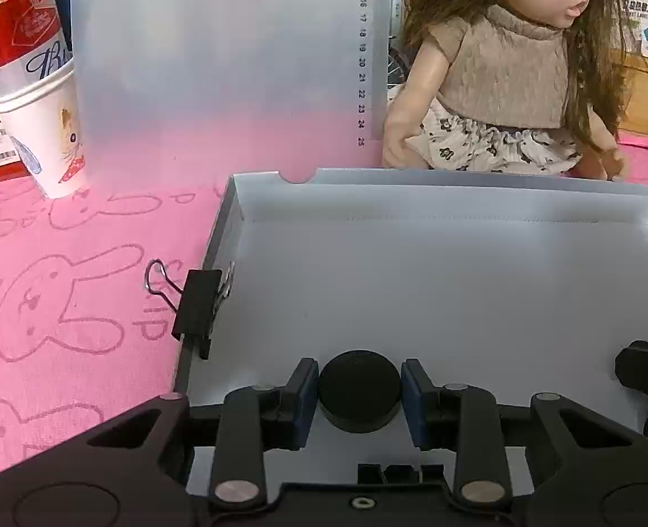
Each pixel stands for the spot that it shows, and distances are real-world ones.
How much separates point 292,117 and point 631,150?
0.33 metres

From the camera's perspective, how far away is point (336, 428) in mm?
161

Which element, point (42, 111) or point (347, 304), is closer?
point (347, 304)

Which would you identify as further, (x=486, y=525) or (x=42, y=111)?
(x=42, y=111)

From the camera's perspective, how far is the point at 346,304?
0.667 ft

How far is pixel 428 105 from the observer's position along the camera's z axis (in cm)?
26.6

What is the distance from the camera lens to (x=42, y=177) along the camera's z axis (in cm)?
27.1

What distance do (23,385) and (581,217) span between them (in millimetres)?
350

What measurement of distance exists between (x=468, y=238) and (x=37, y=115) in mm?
301

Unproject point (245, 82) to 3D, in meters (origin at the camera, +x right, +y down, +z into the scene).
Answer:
(-0.054, -0.120, 0.259)

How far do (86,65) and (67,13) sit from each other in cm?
4.7

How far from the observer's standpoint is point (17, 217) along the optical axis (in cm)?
27.4

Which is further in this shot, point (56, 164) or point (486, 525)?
point (56, 164)

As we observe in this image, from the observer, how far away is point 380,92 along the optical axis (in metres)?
0.26

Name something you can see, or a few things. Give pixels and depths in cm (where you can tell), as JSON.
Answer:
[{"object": "tabletop", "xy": [54, 307], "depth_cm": 21.1}, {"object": "red can", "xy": [15, 30]}, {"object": "translucent board", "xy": [229, 43], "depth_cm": 24.6}, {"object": "small black round puck", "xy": [359, 395], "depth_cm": 15.9}]

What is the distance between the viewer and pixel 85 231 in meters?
0.26

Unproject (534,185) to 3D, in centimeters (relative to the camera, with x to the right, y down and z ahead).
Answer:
(12.7, -4.8, 23.0)

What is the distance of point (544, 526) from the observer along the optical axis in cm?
4.5
